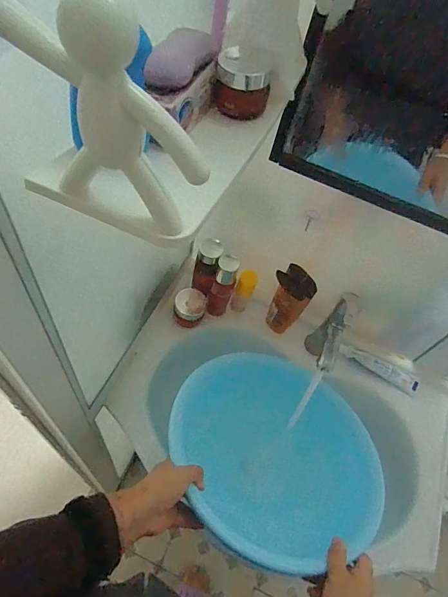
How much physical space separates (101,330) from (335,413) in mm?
457

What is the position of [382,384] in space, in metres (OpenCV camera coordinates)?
(0.325, 0.176, 0.837)

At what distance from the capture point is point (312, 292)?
68.1 cm

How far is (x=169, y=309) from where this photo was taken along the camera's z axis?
2.630 ft

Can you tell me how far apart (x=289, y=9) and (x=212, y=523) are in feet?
1.871

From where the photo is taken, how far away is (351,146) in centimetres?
94.7

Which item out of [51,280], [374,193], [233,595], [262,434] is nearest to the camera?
[51,280]

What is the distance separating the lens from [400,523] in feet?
2.378

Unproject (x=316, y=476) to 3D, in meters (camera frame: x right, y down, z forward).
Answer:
(0.151, 0.291, 0.667)

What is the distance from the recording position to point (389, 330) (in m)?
0.860

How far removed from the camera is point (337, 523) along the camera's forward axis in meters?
0.597

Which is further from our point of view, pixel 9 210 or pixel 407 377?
pixel 407 377

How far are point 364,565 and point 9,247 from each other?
566 mm

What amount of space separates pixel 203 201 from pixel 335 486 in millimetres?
549

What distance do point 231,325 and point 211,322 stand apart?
0.043 m

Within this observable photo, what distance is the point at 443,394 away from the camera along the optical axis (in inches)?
31.73

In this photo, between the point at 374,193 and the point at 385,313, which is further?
the point at 385,313

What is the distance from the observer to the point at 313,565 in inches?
20.72

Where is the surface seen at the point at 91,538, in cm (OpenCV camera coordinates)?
(-13.3, 24.1, 40.9)

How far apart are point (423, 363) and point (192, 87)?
0.716 metres

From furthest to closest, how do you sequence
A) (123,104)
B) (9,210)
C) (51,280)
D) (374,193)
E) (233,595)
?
(233,595) > (374,193) > (51,280) > (9,210) > (123,104)

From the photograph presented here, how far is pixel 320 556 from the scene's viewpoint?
53.7 cm

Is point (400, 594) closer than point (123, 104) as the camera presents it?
No
